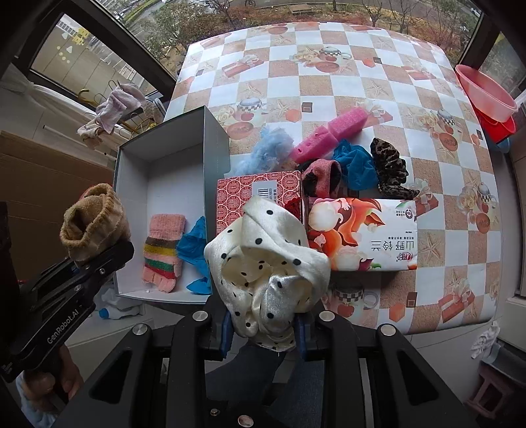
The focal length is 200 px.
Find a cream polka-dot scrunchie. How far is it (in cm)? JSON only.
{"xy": [267, 262], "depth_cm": 8.2}
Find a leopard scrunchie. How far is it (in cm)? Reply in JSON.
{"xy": [390, 164], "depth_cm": 22.0}
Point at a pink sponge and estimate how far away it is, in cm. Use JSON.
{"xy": [329, 137], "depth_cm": 25.7}
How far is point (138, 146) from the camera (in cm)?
31.7
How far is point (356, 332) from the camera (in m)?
0.069
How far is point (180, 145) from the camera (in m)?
0.354
